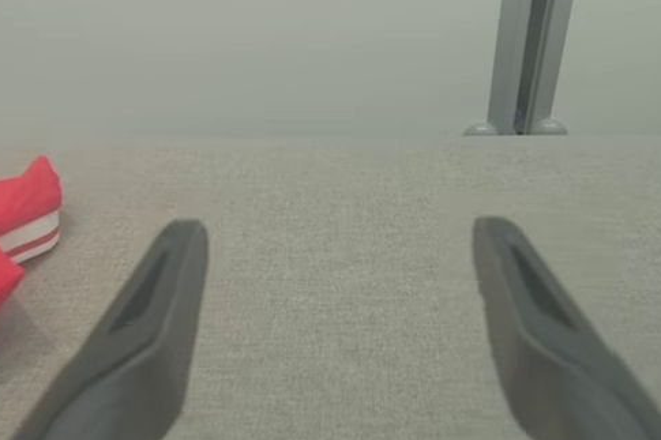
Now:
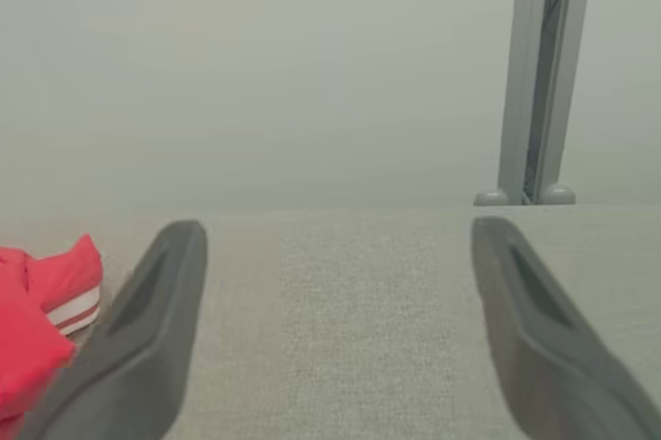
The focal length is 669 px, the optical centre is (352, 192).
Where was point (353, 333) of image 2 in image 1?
[334, 261]
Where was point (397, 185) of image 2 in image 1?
[383, 119]
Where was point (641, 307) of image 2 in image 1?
[641, 236]
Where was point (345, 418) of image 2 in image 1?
[323, 350]
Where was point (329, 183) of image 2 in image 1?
[312, 115]
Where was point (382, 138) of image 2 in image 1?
[368, 68]
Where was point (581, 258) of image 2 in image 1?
[577, 186]
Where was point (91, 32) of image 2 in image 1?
out of view
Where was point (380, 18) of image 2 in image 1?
out of view
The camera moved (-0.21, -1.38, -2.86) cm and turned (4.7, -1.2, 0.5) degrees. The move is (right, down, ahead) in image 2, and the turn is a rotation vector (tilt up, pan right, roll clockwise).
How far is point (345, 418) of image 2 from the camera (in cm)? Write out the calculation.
Same point in image 1: (323, 350)
Lens distortion: small
With the camera's turn undone = (323, 350) rotated by (-4.7, 1.2, -0.5) degrees = (338, 409)
Parallax in y = 409 − 418 = -9 px, too small to triangulate
Depth by eye ≈ 29.0 cm
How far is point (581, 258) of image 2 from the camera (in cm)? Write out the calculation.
Same point in image 1: (577, 186)
Lens distortion: small
With the camera's turn undone = (577, 186) rotated by (-4.7, 1.2, -0.5) degrees = (593, 239)
Parallax in y = 239 − 258 = -19 px
Pixels from centre = 239 − 192 = 47 px
Depth = (focal length × move down − pixels from centre × move ahead) / parallax = (669 × (-1.38) − 47 × (-2.86)) / (-19) = (-923.22 − (-134.42)) / (-19) = -788.8 / (-19) = 41.5 cm
